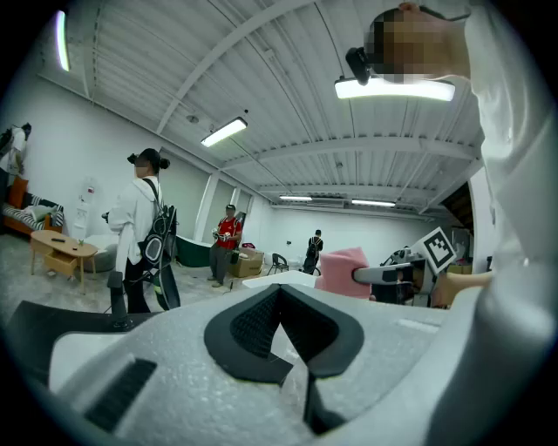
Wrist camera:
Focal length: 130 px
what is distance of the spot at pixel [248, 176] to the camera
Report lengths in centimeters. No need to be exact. 428 cm
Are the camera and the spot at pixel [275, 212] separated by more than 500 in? No
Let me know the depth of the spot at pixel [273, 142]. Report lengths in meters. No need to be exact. 2.40 m
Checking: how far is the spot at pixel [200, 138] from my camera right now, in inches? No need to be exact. 98 in
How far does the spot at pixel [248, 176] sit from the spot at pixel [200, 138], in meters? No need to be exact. 2.01 m
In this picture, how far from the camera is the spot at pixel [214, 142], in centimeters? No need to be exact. 207 cm
